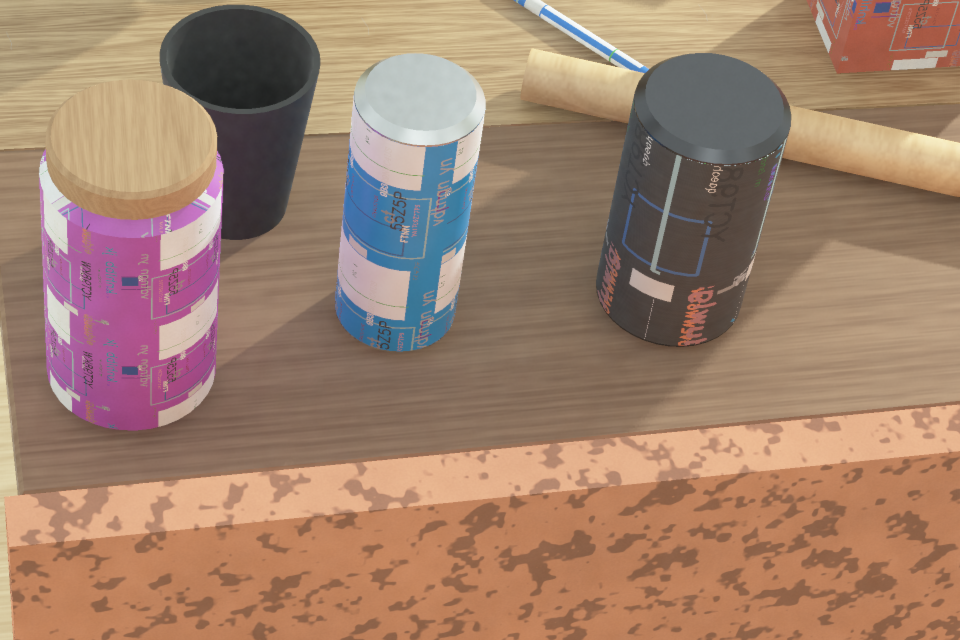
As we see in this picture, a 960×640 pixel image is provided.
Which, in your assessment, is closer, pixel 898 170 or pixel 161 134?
pixel 161 134

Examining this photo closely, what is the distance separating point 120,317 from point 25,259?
0.439 ft

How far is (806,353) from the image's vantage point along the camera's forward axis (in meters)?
1.10

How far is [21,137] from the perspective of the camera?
3.741ft

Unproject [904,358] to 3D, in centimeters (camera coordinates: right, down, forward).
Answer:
(18.9, 1.7, 110.9)

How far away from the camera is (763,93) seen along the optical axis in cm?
103.3

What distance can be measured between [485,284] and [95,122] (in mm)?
227

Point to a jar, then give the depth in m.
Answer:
(131, 253), 0.948 m

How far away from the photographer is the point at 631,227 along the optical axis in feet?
3.46

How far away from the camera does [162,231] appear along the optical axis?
0.94 meters

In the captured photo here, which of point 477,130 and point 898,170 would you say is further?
point 898,170

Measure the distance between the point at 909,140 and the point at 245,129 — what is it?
32.1 centimetres

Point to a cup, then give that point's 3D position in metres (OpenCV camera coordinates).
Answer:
(247,76), at (-0.104, -0.109, 1.108)

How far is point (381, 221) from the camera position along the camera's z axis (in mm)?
1016

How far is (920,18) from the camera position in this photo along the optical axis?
1.21 metres

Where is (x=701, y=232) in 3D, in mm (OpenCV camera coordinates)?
(93, -37, 1039)

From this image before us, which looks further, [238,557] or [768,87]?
[768,87]

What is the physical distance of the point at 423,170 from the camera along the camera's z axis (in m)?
0.99

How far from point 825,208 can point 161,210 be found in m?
0.36
